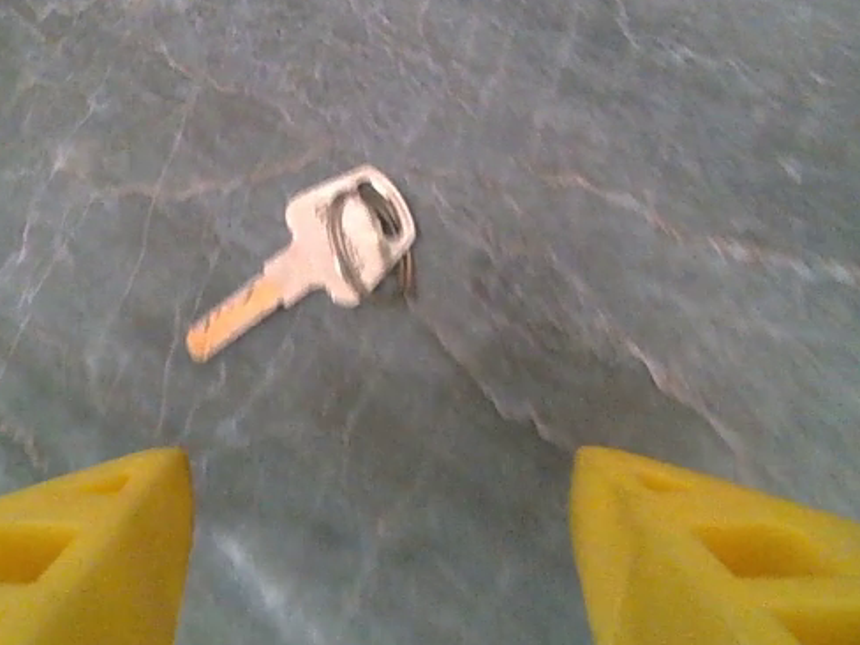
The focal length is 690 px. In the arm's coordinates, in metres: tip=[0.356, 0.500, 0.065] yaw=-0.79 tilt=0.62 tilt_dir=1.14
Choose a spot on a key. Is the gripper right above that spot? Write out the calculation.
Key: at (342, 261)
Going straight down, the gripper lands at: (428, 433)
Offset right in the image: about -0.016 m
Offset up in the image: about 0.032 m
Image right, in the arm's axes = (cos(yaw), sin(yaw)) = (cos(-0.79), sin(-0.79)) = (0.704, -0.710)
Image up, in the arm's axes = (-sin(yaw), cos(yaw)) = (0.710, 0.704)
Move = offset right * image right + offset up * image up = -0.016 * (0.704, -0.710) + 0.032 * (0.710, 0.704) = (0.011, 0.034) m
Goal = tip + move = (0.356, 0.500) + (0.011, 0.034) = (0.367, 0.534) m
Distance to move = sqrt(0.011^2 + 0.034^2) = 0.036 m
Lined up (within 0.02 m)? 0.036 >= 0.02, so no
